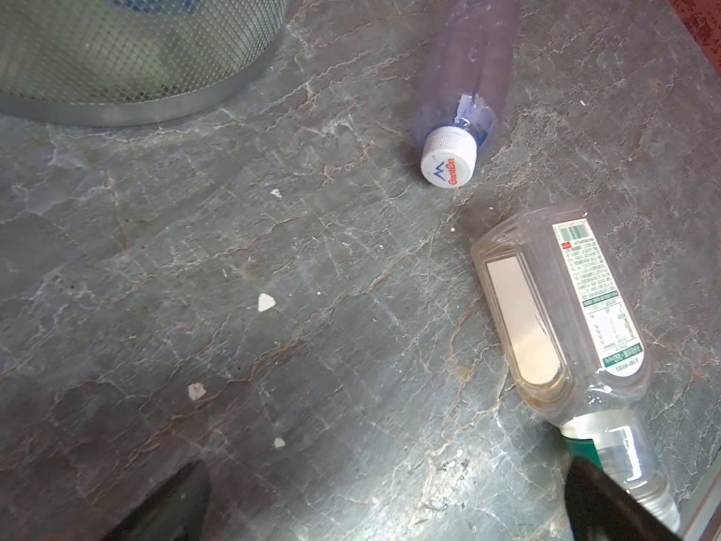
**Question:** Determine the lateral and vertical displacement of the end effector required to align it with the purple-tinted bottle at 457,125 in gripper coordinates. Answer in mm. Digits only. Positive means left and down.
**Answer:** [-44, -64]

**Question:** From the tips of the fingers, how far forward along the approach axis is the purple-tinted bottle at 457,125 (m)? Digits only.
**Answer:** 0.162

